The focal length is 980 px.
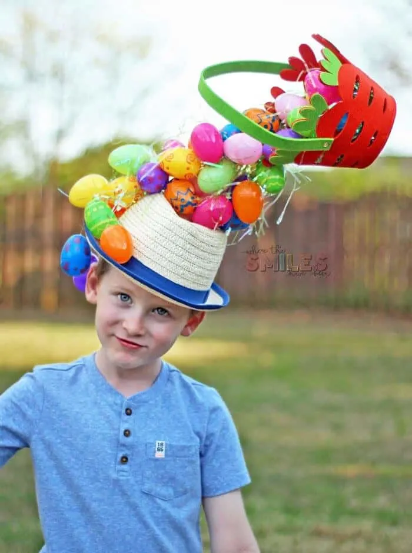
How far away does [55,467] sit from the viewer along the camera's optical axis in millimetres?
2355

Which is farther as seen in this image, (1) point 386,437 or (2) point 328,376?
(2) point 328,376

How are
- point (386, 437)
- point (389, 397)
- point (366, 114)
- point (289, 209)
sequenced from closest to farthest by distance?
point (366, 114) → point (386, 437) → point (389, 397) → point (289, 209)

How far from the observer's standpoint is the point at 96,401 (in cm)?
239

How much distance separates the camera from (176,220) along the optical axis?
2.32 m

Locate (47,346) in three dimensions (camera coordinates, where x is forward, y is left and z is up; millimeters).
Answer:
(8961, 1456, -646)

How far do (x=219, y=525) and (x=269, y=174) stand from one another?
2.93 ft

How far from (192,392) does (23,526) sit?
5.01 feet

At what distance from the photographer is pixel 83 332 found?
34.6ft

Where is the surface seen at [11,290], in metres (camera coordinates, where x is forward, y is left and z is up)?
(13.41, 2.67, -0.20)

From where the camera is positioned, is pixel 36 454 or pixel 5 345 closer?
pixel 36 454

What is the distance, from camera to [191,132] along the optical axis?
2.32 metres

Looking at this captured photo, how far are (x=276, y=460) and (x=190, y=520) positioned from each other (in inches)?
103

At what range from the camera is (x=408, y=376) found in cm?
788

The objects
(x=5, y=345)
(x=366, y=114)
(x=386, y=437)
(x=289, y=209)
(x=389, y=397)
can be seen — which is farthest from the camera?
(x=289, y=209)

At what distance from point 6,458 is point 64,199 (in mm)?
10915

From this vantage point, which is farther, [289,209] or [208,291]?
[289,209]

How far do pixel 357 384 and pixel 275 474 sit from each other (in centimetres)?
278

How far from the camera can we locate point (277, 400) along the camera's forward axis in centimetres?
659

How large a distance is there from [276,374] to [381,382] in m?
0.83

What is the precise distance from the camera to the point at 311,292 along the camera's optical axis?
1188 centimetres

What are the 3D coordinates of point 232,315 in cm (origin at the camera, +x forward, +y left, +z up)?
(1259, -35, -50)

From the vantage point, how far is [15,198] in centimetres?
1317
